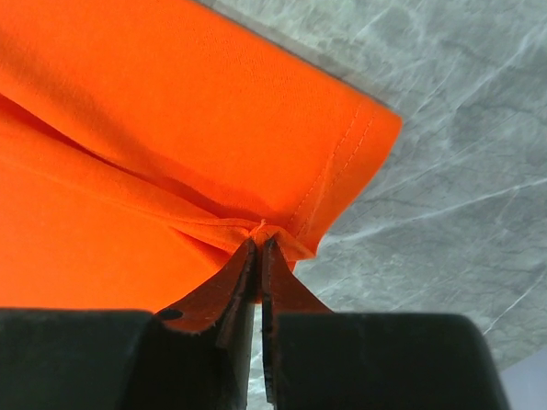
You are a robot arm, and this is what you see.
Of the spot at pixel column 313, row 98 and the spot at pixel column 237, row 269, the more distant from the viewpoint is the spot at pixel column 313, row 98.
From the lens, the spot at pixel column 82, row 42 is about 0.13 m away.
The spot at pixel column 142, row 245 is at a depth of 0.19 m.
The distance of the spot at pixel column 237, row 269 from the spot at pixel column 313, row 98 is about 0.07 m.
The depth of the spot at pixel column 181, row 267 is 0.20 m.
